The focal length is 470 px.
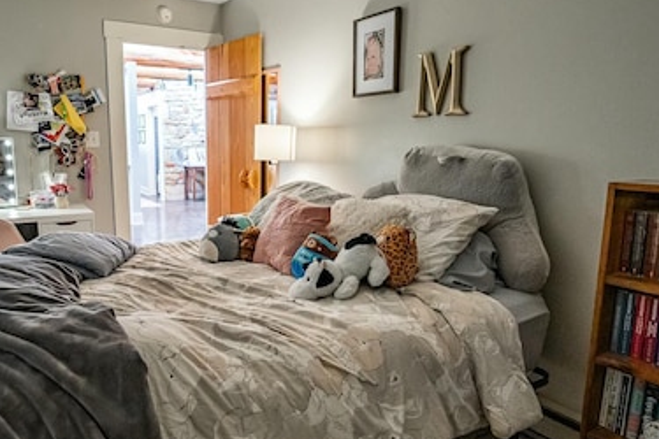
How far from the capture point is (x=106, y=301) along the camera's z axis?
1542 mm

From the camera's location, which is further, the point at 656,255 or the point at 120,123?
the point at 120,123

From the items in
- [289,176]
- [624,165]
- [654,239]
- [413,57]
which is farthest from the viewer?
[289,176]

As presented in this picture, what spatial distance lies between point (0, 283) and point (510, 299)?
1.76 m

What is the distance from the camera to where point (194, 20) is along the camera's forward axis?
402 cm

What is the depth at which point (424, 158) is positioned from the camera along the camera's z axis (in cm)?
233

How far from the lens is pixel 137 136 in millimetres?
8075

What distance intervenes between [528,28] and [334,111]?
125 centimetres

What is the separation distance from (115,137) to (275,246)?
2.34m

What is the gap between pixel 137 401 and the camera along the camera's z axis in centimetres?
102

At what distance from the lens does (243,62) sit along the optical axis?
3.71 metres

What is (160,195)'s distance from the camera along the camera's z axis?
27.5 feet

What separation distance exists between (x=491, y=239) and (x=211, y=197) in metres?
2.71

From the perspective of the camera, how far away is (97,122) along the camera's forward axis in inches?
142

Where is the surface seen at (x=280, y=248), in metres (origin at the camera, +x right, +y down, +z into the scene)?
(-0.24, 0.13, 2.13)

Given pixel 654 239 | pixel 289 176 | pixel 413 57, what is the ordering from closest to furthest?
pixel 654 239, pixel 413 57, pixel 289 176

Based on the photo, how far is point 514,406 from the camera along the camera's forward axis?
1.60 metres

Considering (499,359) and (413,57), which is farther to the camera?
(413,57)

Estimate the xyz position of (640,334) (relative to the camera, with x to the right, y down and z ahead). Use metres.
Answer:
(0.91, 0.35, 1.60)

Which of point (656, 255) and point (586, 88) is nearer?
point (656, 255)

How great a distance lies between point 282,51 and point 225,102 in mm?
765

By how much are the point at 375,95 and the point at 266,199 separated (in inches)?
33.7

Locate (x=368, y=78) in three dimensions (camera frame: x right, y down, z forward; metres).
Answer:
(0.19, -0.81, 2.79)
